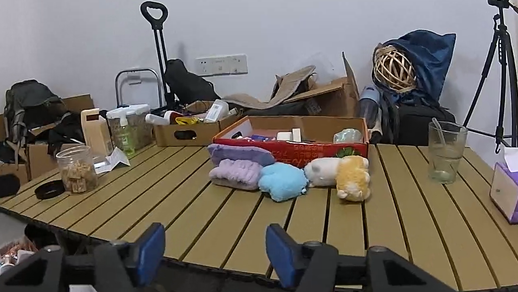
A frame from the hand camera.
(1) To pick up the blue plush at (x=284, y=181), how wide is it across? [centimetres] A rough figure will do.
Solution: Roughly 8 cm.
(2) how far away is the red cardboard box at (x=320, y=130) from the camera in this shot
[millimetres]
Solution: It's roughly 766 mm from the lens.
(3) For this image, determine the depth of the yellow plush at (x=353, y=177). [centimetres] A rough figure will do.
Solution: Close to 45 cm.
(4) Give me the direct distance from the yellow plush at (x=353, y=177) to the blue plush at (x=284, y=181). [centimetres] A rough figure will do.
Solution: They're about 12 cm apart.
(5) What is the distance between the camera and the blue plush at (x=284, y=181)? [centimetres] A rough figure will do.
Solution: Roughly 51 cm from the viewpoint.
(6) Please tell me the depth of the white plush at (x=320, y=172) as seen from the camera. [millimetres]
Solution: I'd estimate 512 mm.
